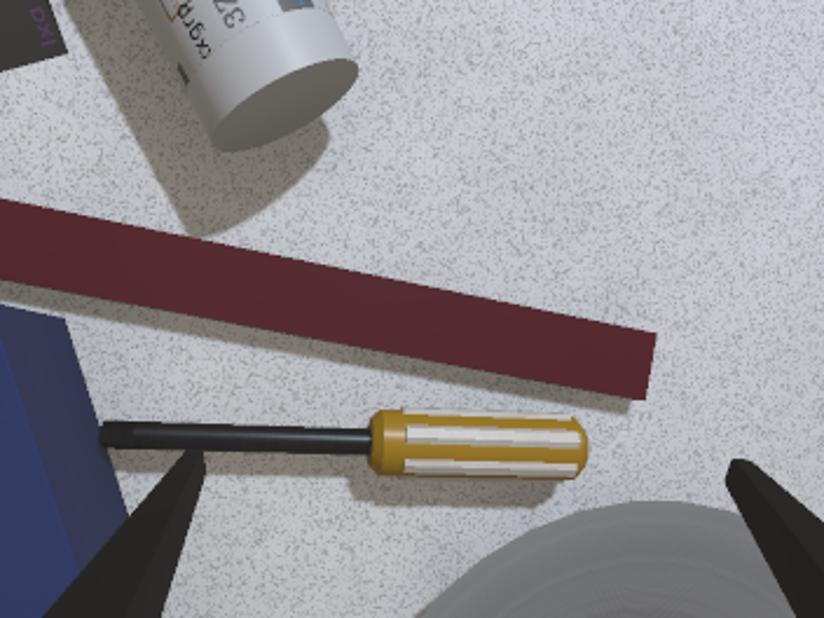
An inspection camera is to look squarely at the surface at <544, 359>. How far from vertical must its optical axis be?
0°
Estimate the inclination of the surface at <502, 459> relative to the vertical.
81°
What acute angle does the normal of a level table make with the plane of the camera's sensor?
78°
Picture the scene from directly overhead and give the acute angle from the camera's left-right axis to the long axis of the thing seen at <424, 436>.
3°
